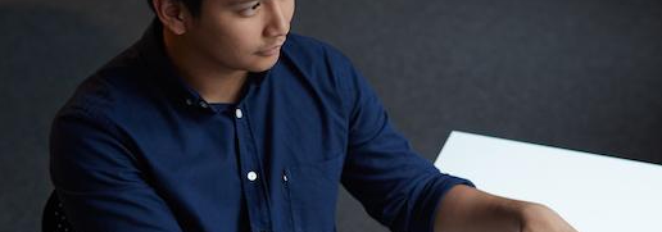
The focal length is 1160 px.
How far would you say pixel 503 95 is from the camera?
121 inches

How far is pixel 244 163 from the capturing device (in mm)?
1504

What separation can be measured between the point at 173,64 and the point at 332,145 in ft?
0.82

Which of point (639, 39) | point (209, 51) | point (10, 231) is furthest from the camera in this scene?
point (639, 39)

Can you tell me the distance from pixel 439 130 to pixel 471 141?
1.29 m

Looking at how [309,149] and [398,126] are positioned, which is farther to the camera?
[398,126]

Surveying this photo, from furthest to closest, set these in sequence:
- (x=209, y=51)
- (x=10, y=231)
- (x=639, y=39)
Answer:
(x=639, y=39)
(x=10, y=231)
(x=209, y=51)

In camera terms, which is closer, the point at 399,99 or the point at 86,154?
the point at 86,154

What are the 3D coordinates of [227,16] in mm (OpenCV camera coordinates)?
(-119, -115, 1330)

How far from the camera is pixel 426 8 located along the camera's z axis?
11.5 feet

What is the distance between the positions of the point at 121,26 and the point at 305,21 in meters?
0.57

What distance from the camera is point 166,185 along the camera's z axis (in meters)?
1.45

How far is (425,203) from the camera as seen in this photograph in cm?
152

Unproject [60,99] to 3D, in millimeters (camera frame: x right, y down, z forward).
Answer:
(-750, -46, 3189)

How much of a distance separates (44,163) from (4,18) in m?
0.83

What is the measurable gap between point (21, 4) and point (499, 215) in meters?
2.56

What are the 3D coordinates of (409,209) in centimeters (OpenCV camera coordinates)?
(10, 12, 153)

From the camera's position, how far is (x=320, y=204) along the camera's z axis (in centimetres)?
160

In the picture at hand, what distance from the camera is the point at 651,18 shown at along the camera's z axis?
10.9 ft

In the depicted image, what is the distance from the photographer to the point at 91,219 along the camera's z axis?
1.41m

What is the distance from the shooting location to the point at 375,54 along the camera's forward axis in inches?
130

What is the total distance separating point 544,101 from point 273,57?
5.80 ft

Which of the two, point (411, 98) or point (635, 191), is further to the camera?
point (411, 98)
